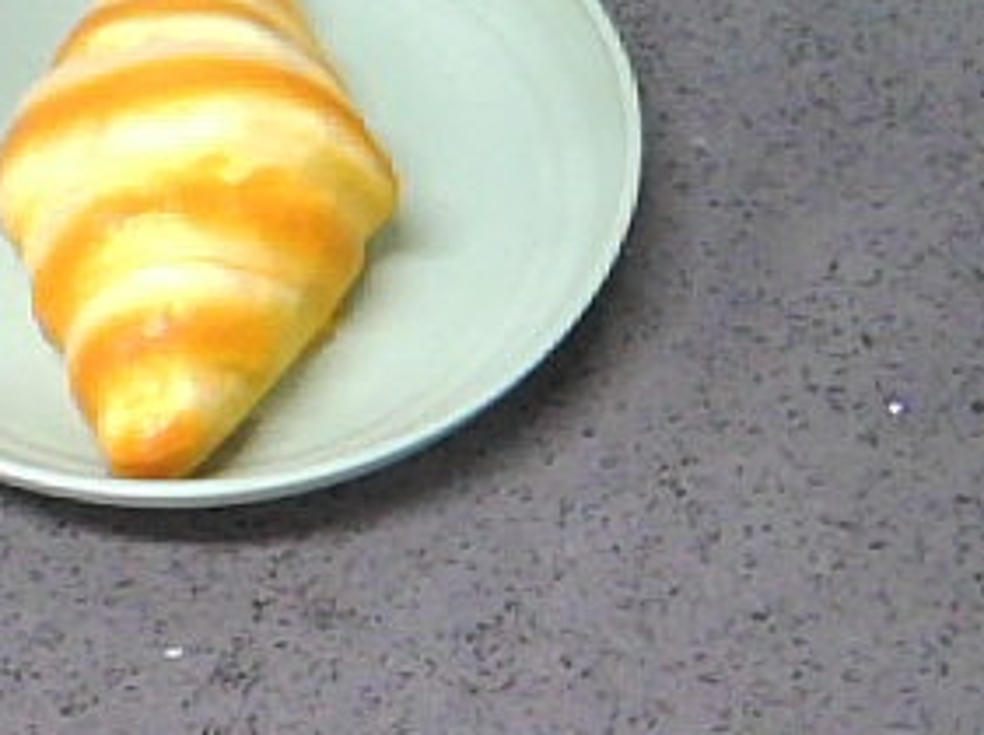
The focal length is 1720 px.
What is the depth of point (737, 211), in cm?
39.5
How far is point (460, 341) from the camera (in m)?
0.363
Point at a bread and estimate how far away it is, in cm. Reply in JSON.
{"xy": [190, 173], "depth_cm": 33.4}
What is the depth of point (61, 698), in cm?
32.7
